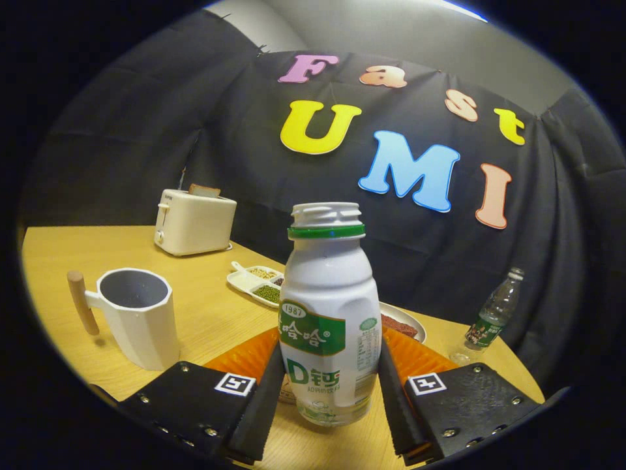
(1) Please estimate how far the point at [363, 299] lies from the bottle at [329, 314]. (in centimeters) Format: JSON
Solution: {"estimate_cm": 1.7}
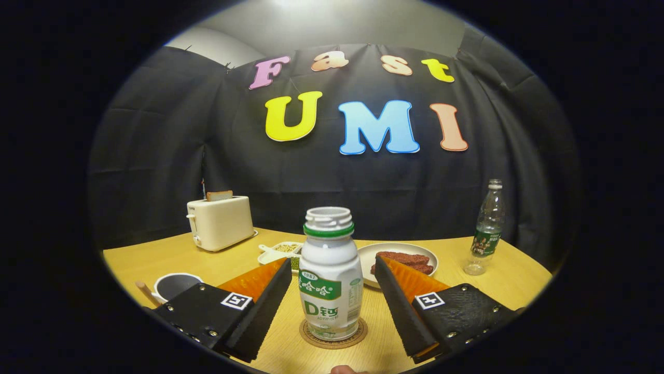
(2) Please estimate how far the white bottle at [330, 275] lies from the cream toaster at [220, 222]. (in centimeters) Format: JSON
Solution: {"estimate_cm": 43.4}
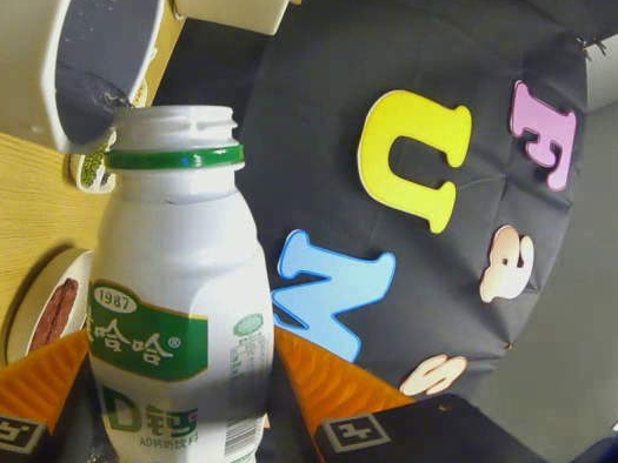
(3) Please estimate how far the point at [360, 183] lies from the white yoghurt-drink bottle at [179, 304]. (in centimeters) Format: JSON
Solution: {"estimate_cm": 71.3}
